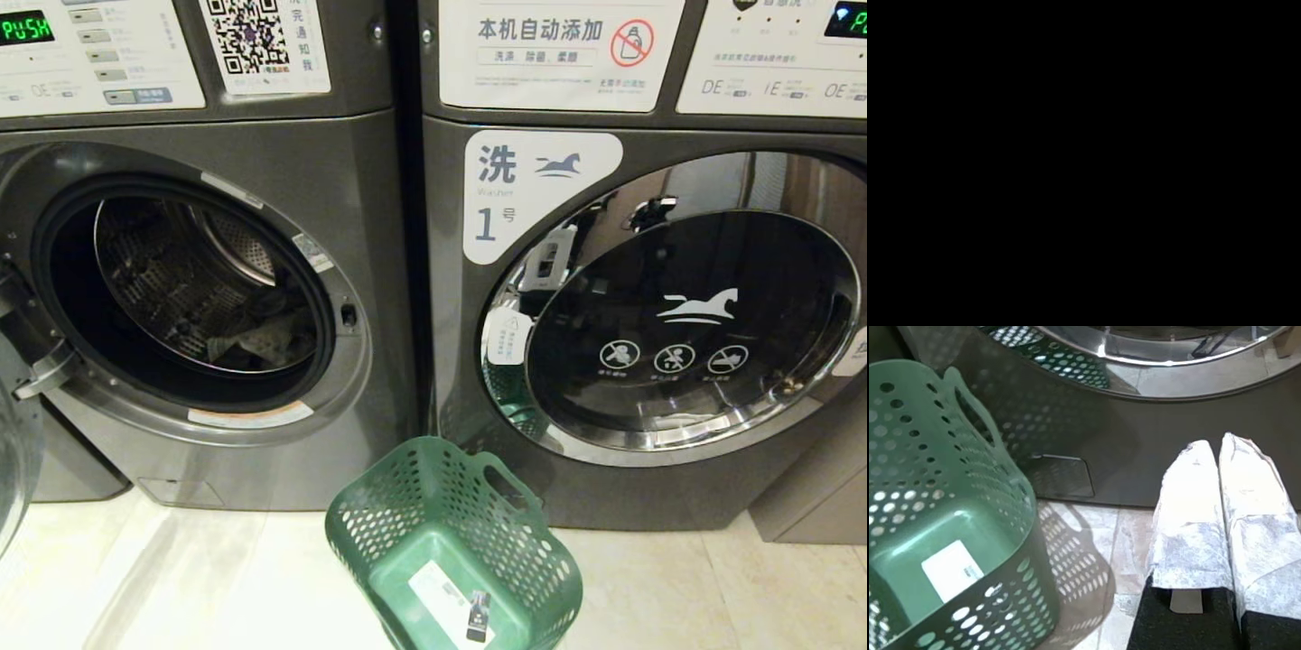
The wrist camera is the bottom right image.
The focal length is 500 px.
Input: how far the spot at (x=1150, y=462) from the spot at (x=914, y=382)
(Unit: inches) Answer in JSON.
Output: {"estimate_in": 13.8}
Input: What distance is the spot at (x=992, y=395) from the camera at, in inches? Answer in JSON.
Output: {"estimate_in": 28.9}
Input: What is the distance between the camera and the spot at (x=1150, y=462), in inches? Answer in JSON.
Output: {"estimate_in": 30.5}
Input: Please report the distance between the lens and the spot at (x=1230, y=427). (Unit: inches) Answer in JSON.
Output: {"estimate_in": 26.7}
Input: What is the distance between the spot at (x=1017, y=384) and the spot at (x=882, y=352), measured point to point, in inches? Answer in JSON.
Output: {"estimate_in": 8.0}
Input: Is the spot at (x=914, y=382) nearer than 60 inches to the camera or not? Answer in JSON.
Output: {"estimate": true}
